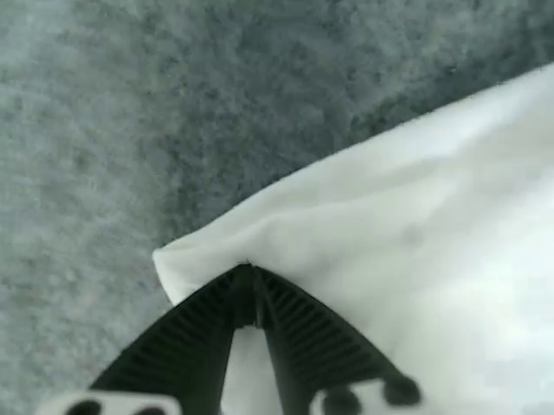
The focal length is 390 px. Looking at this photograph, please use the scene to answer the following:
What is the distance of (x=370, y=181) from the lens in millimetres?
109

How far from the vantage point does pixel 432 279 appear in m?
0.11

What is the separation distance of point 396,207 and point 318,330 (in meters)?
0.04

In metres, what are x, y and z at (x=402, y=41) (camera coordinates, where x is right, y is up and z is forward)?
(0.035, 0.045, 0.107)

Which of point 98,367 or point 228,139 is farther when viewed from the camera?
point 98,367

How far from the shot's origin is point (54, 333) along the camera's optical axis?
0.13 m

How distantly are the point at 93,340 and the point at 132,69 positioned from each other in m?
0.09

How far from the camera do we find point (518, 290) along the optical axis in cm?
11.3

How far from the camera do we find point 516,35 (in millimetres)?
105

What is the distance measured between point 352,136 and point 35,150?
9.4 centimetres

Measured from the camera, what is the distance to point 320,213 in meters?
0.11

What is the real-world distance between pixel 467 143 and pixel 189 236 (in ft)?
0.27

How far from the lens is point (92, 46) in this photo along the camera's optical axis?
10.9 cm

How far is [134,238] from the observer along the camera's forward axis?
12.2 cm

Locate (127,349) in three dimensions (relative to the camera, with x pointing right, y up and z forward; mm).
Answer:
(-34, -32, 89)

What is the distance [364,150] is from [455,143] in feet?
0.08

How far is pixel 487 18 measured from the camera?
105mm

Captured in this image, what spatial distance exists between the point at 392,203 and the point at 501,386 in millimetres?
67

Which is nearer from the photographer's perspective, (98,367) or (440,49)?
(440,49)

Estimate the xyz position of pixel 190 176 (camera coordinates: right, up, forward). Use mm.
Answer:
(-25, 10, 117)
